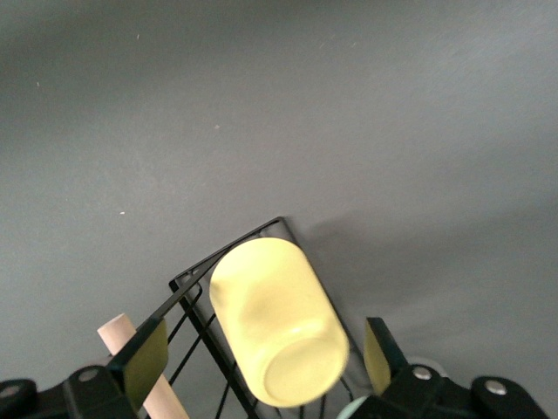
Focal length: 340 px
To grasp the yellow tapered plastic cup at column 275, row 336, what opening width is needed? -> 62 mm.
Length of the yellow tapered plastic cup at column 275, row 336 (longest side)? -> 98 mm.
